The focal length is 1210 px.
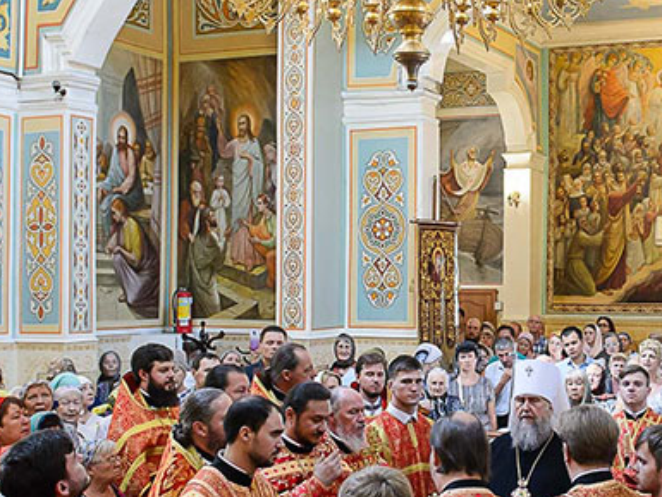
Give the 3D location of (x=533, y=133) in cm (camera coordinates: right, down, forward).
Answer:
(302, -172, 1794)

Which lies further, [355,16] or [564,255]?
[564,255]

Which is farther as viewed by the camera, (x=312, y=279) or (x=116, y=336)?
(x=116, y=336)

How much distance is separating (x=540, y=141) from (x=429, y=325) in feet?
21.5

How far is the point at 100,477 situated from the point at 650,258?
46.9 ft

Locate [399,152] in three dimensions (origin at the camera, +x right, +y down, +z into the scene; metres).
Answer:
(0.71, -0.99, 12.57)

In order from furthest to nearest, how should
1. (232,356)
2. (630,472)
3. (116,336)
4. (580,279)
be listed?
(580,279), (116,336), (232,356), (630,472)

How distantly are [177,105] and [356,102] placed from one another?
14.2 feet

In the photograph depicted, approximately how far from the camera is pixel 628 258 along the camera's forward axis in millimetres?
17850

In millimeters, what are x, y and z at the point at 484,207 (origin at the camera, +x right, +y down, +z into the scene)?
(2409, -653, 19029)

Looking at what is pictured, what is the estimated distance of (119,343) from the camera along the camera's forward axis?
15.3 m

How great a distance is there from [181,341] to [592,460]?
11575mm

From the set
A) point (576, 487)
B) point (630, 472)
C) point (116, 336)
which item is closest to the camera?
point (576, 487)

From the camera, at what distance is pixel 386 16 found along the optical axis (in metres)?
7.65

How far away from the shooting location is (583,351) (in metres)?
10.7

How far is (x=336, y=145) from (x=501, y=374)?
3.72 meters

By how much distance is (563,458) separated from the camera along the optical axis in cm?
569

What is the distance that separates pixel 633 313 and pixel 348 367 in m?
8.61

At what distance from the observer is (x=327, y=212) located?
12.9 metres

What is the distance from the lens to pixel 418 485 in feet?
19.3

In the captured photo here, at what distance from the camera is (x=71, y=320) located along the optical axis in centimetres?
1186

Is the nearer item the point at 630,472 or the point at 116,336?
the point at 630,472

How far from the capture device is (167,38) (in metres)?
16.4
